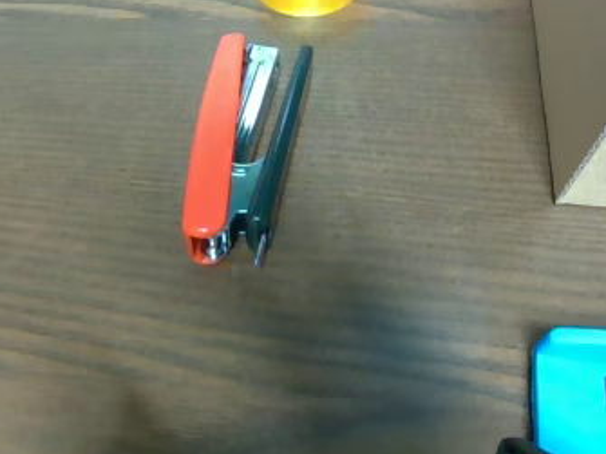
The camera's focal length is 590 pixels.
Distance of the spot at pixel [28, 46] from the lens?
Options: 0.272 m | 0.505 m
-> 0.272 m
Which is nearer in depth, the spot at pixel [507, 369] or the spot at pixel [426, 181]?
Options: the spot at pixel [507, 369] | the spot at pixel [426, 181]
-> the spot at pixel [507, 369]
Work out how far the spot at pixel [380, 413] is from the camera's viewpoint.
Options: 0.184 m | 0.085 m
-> 0.184 m
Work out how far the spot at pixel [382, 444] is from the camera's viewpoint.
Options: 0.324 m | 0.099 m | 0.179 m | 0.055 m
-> 0.179 m
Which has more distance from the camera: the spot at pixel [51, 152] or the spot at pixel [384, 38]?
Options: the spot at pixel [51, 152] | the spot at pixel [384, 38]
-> the spot at pixel [384, 38]
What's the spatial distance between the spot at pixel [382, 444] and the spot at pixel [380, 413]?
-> 0.009 m
